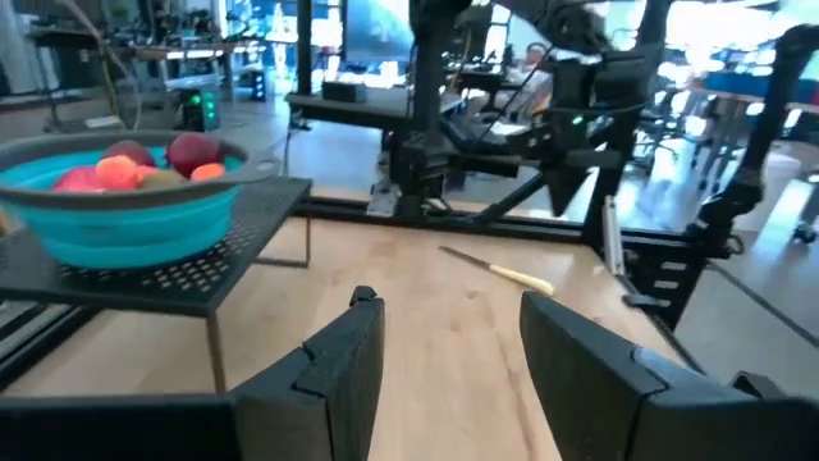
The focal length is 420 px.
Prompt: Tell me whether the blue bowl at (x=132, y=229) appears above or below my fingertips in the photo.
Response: In the photo, the blue bowl at (x=132, y=229) is above the fingertips.

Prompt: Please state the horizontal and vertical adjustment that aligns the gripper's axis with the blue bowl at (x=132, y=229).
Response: It's 213 mm left and 43 mm down.

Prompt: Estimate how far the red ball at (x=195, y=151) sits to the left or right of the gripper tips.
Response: Maybe 219 mm left.

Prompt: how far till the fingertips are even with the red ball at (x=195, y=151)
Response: 298 mm or so.

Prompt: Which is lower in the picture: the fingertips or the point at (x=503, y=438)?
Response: In the picture, the point at (x=503, y=438) appears lower than the fingertips.

